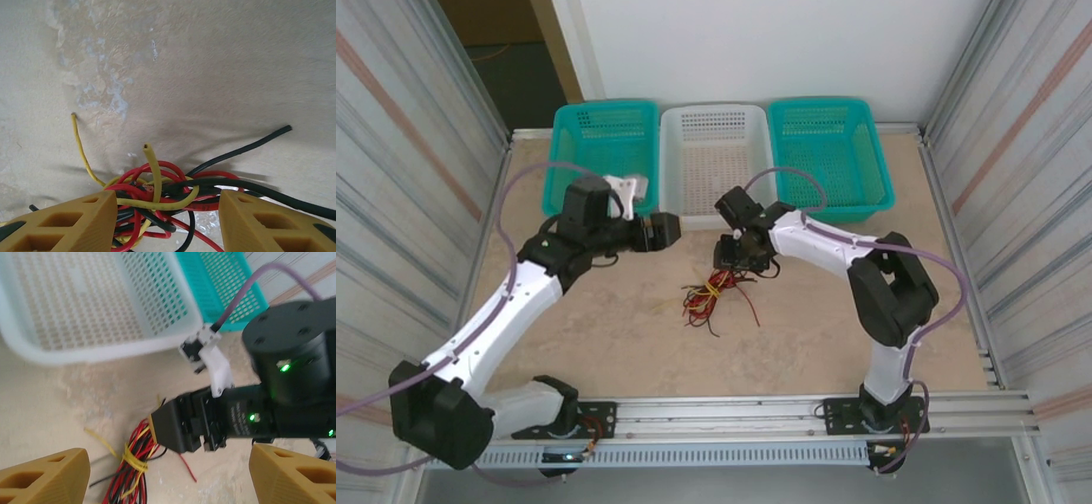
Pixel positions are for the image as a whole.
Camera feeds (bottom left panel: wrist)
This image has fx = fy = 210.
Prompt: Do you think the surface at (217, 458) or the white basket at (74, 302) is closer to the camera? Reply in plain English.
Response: The white basket at (74, 302) is closest.

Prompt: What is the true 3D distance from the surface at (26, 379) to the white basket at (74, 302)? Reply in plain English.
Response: My estimate is 14.3 centimetres.

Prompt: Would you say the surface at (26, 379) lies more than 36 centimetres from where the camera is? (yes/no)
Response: no

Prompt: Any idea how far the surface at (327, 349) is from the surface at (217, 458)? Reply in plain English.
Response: My estimate is 32.6 centimetres.

